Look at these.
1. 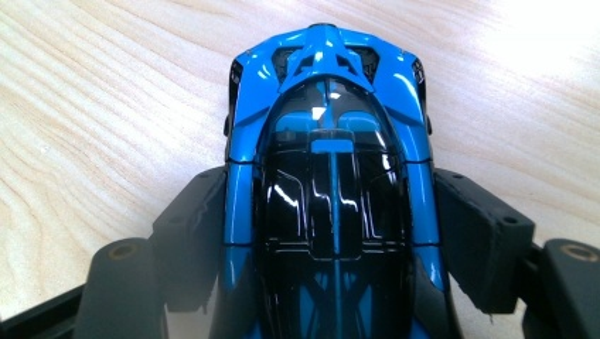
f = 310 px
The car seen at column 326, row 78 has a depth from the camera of nine centimetres.
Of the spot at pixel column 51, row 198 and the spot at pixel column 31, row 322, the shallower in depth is the spot at pixel column 31, row 322.
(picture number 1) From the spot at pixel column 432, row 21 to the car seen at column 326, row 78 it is nine centimetres.
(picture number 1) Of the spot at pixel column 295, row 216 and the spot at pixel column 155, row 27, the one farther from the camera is the spot at pixel column 155, row 27.
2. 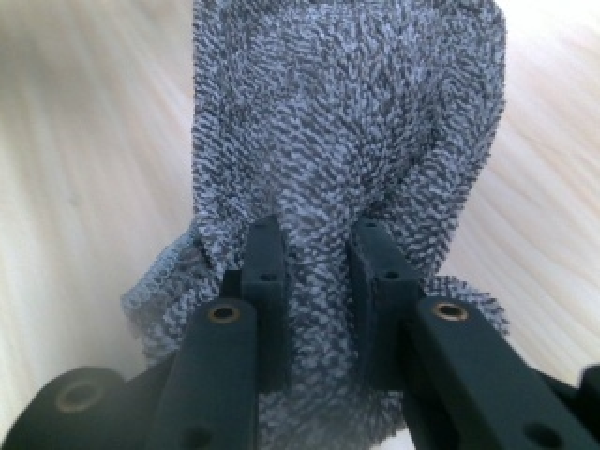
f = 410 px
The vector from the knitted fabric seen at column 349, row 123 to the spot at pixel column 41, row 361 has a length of eighteen centimetres.
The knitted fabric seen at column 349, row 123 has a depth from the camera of eleven centimetres.
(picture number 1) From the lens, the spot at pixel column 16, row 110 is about thirteen centimetres away.
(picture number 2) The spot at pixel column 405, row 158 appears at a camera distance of twelve centimetres.
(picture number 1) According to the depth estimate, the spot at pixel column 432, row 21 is fifteen centimetres from the camera.
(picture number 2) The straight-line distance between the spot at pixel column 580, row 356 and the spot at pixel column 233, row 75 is twenty centimetres.
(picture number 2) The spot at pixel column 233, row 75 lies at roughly twelve centimetres from the camera.
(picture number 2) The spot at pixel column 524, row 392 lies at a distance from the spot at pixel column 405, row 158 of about eight centimetres.
